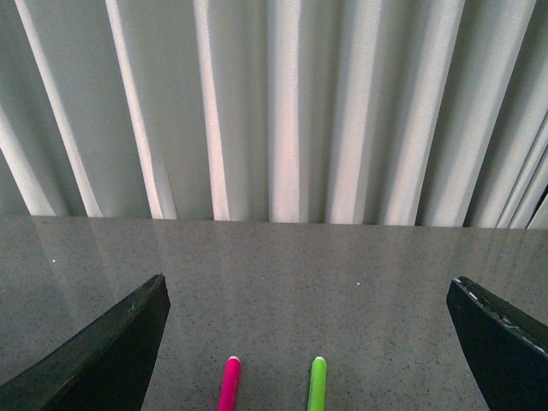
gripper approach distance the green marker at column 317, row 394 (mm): 130
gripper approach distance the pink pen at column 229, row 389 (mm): 133
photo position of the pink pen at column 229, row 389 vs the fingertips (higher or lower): lower
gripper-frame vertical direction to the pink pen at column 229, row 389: down
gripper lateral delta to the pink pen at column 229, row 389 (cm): 5.5 left
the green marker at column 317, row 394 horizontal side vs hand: right
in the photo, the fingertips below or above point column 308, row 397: above
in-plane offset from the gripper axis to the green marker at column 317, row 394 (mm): 36 right / 268 down
